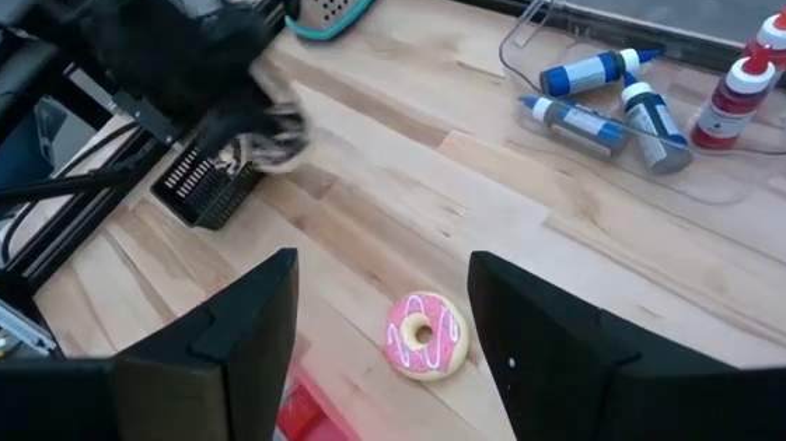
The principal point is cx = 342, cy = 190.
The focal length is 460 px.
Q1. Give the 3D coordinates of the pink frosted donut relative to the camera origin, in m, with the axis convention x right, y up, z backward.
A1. (0.078, -0.153, -0.415)

